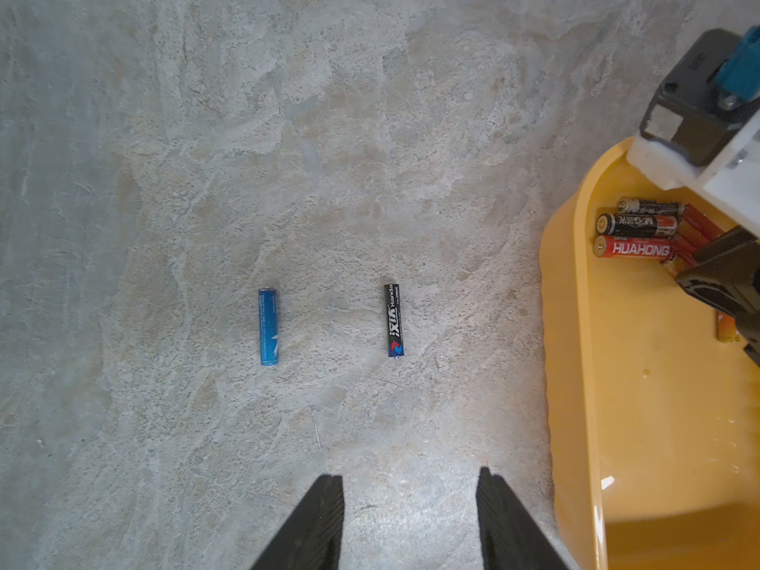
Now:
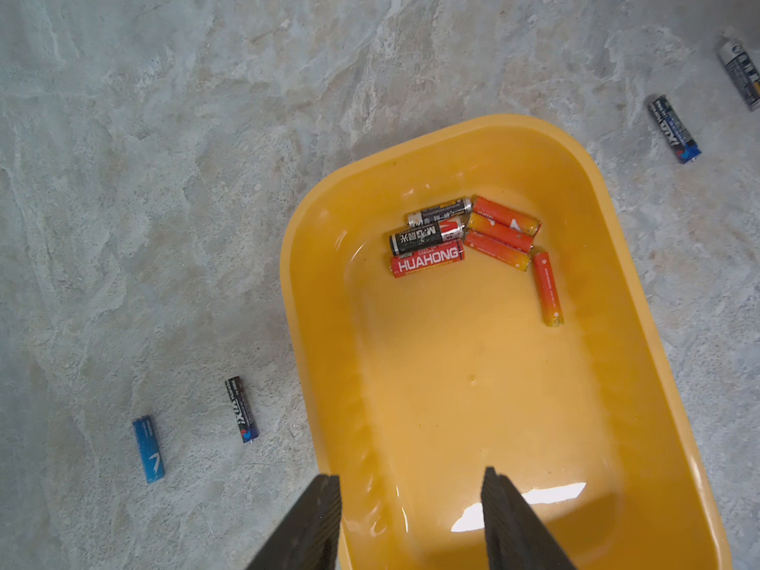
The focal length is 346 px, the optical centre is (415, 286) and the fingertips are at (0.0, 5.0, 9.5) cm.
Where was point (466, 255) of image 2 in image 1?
[674, 256]
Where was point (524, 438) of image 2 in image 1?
[677, 435]
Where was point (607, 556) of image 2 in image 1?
[731, 554]
